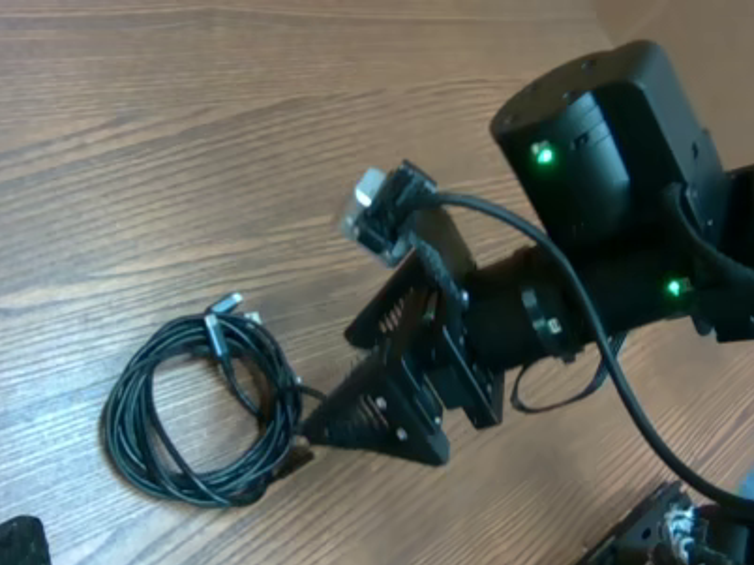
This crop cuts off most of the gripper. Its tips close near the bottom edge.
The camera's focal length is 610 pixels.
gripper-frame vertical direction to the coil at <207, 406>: Down
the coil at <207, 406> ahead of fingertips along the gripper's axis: 29.0 cm
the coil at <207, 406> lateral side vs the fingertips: Left
